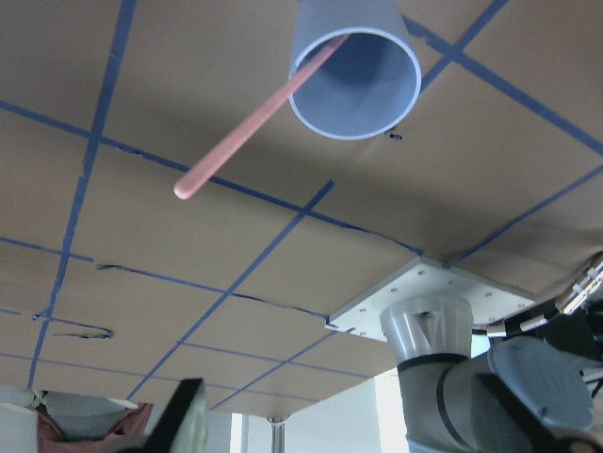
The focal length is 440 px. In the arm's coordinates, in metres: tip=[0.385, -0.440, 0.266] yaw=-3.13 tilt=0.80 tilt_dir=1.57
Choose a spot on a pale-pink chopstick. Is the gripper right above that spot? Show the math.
Pale-pink chopstick: at (222, 151)
Where the gripper would land: (322, 68)
Offset right in the picture: about -0.048 m
Offset up in the picture: about 0.033 m (measured in the arm's xy plane; from this camera angle, the point appears below the landing spot)
Picture right, in the arm's axes = (cos(yaw), sin(yaw)) = (cos(-3.13), sin(-3.13)) = (-1.000, -0.012)
Picture up, in the arm's axes = (-sin(yaw), cos(yaw)) = (0.012, -1.000)
Move = offset right * picture right + offset up * picture up = -0.048 * (-1.000, -0.012) + 0.033 * (0.012, -1.000) = (0.048, -0.032) m
New position = tip + move = (0.385, -0.440) + (0.048, -0.032) = (0.433, -0.472) m
Length of the move = sqrt(0.048^2 + (-0.032)^2) = 0.058 m
Lined up (within 0.02 m)? 0.058 >= 0.02, so no
